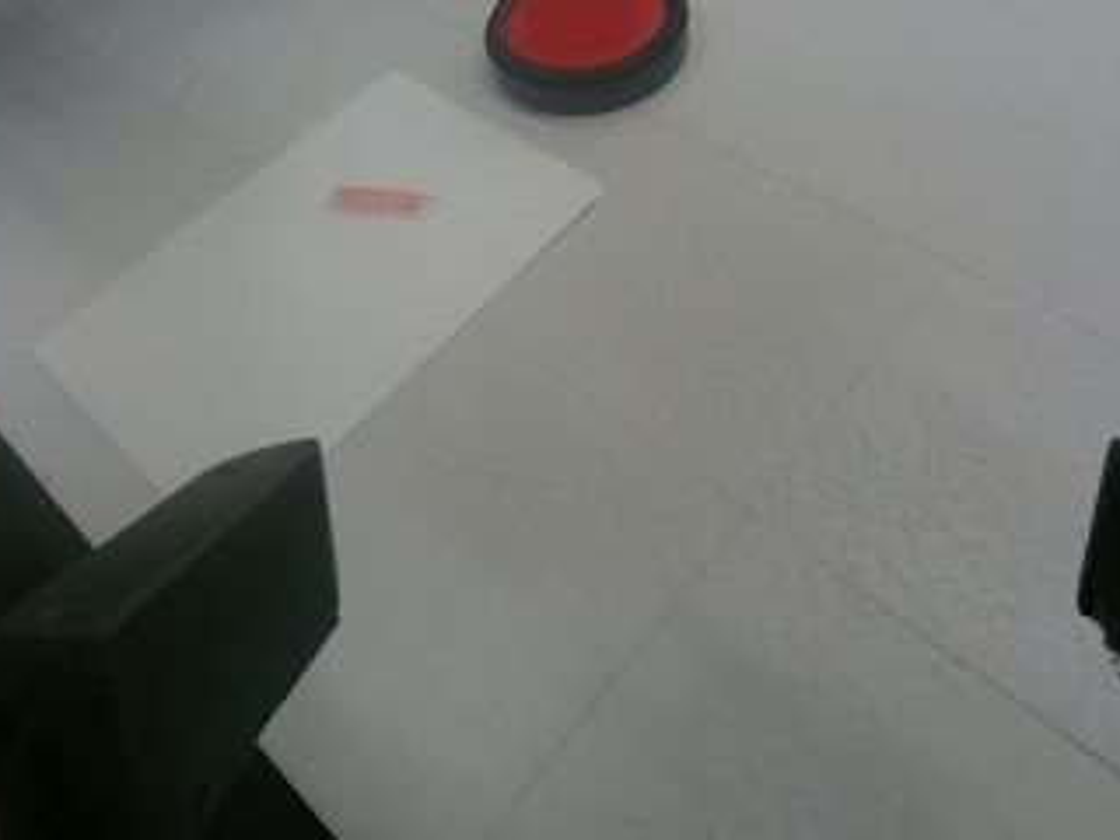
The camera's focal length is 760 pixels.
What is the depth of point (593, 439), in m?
0.191
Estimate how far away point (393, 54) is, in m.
0.275
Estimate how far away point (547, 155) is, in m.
0.241
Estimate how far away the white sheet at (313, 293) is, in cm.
22.3
